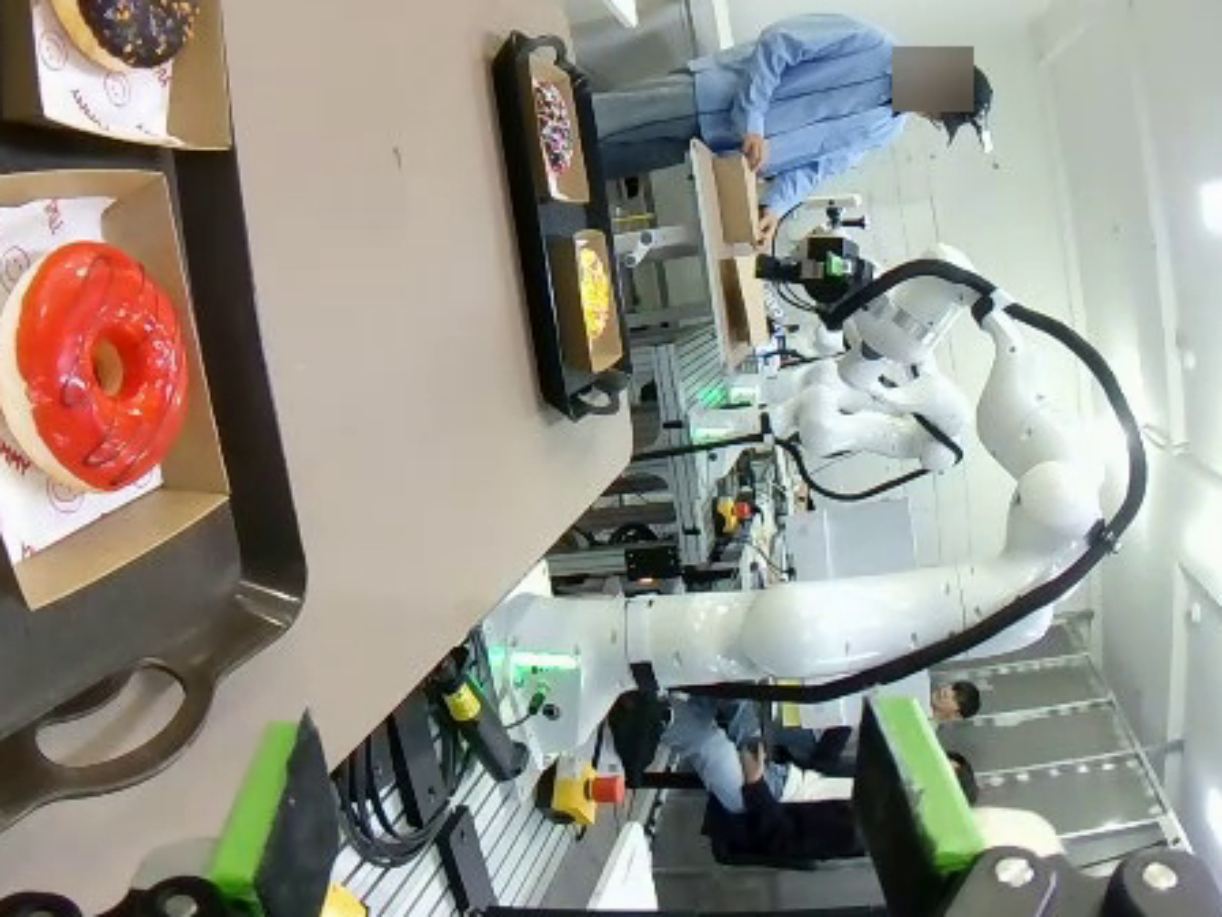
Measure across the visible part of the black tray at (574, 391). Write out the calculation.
Actual size ≈ 38.5 cm
Edges: (534, 39), (591, 414)
Apparent size = √((591 − 534)² + (414 − 39)²) = 379 px
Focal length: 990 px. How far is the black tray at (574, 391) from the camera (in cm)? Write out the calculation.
Depth = focal length × actual size / apparent size = 990 × 38.5 / 379 = 100.6 cm
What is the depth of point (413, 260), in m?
0.70
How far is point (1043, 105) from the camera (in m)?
4.48
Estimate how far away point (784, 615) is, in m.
1.08
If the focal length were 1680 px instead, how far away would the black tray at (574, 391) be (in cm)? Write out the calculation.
Depth = focal length × actual size / apparent size = 1680 × 38.5 / 379 = 170.7 cm
